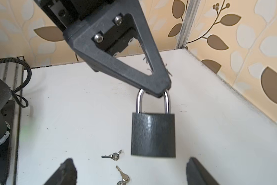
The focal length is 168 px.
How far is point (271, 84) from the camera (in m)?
0.560
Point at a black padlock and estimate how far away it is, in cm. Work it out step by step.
Pixel: (152, 134)
Edges: (132, 123), (175, 124)
Size in pixels = sqrt((175 - 132)^2 + (124 - 123)^2) = 43 px
True size: about 3.1 cm
Depth = focal length * true size / size in pixels = 168 * 3.1 / 43 = 12.1 cm
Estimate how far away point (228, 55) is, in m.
0.684
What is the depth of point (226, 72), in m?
0.701
